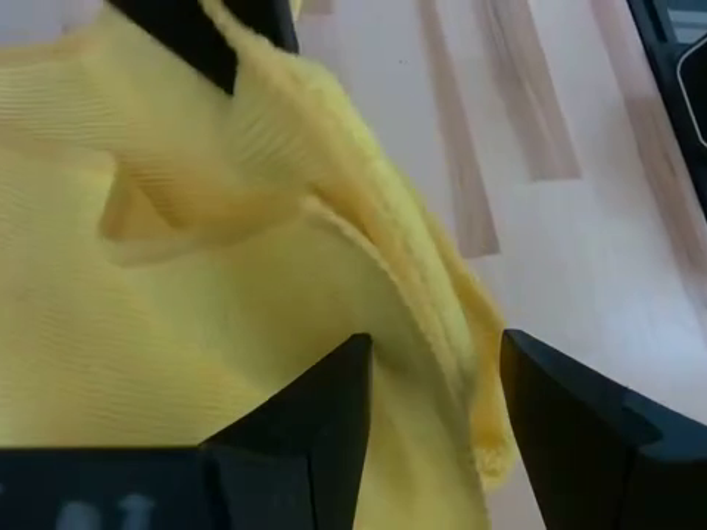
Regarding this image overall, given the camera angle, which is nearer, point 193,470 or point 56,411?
point 193,470

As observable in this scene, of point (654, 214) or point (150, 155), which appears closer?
point (150, 155)

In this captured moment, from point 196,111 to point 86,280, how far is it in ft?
0.19

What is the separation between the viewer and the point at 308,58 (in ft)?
0.58

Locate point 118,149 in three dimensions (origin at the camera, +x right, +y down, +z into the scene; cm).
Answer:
(-6.9, -3.4, 14.6)

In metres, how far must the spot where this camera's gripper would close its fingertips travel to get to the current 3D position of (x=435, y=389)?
0.02

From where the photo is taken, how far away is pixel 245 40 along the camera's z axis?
3.41 inches

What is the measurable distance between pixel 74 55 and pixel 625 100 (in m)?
0.21

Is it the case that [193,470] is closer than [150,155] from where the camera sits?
Yes

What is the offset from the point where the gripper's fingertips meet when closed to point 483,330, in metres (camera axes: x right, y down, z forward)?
(0.021, 0.000, 0.034)

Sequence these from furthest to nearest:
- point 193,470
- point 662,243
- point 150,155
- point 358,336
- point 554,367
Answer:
point 662,243 > point 150,155 > point 358,336 > point 554,367 > point 193,470

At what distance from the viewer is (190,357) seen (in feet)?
0.44

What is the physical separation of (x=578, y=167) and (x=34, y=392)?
19.4 centimetres

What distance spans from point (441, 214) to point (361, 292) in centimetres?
5.5

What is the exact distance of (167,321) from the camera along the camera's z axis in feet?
0.45

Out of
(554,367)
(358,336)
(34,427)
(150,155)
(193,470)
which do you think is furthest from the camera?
(150,155)

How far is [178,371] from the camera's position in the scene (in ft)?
0.44

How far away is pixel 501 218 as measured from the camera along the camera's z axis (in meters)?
0.17

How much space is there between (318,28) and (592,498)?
174 millimetres

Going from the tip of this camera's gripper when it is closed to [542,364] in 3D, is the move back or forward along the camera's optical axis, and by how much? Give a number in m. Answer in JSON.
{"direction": "back", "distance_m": 0.026}

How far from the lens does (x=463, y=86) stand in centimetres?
18.4

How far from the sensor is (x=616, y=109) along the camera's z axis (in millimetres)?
196

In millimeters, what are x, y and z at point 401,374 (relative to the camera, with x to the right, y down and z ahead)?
(13, 30, 129)

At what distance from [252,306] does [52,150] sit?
0.244 ft

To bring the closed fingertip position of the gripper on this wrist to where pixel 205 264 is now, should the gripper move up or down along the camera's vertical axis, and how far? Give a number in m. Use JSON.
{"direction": "up", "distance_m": 0.020}

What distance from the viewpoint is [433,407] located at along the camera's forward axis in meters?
0.13

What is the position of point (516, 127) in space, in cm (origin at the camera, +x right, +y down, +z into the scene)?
(6.4, -5.4, 18.3)
